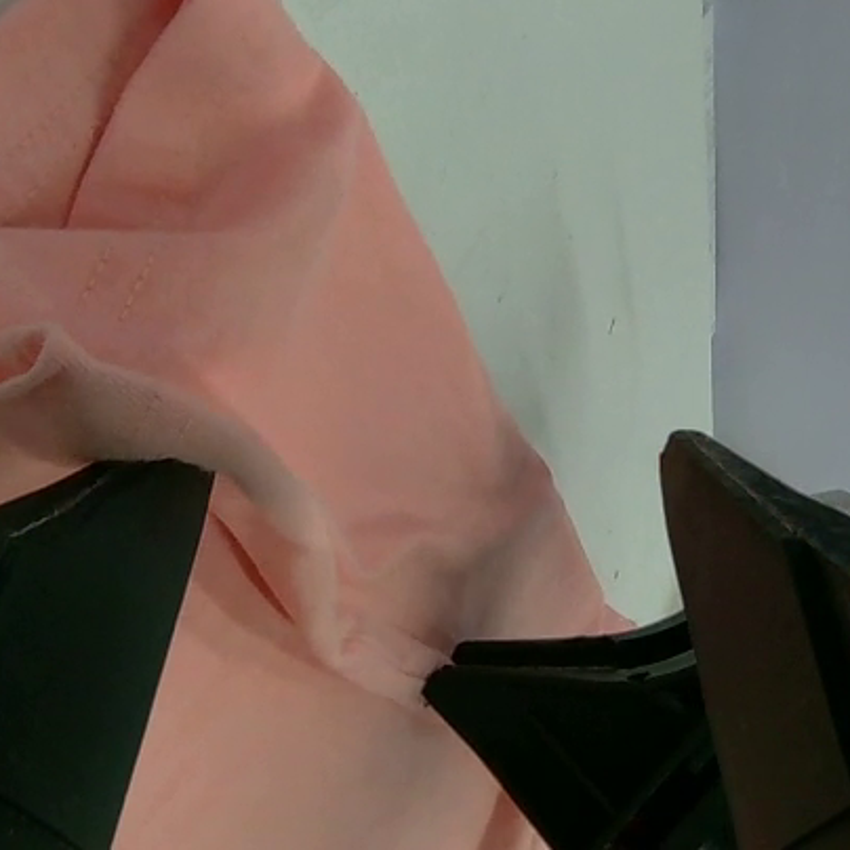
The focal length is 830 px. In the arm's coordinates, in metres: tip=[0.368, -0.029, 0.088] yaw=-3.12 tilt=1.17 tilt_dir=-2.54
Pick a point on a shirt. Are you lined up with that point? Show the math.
Shirt: at (228, 261)
Going straight down, the gripper lands at: (212, 393)
Error right in the picture ≈ 0.004 m
Error up in the picture ≈ 0.028 m
Picture right, in the arm's axes = (cos(yaw), sin(yaw)) = (cos(-3.12), sin(-3.12)) = (-1.000, -0.022)
Picture up, in the arm's axes = (-sin(yaw), cos(yaw)) = (0.022, -1.000)
Move = error right * picture right + error up * picture up = 0.004 * (-1.000, -0.022) + 0.028 * (0.022, -1.000) = (-0.003, -0.028) m
New position = tip + move = (0.368, -0.029) + (-0.003, -0.028) = (0.365, -0.057) m
Distance to move = sqrt((-0.003)^2 + (-0.028)^2) = 0.028 m
Lined up (within 0.02 m)? 0.028 >= 0.02, so no
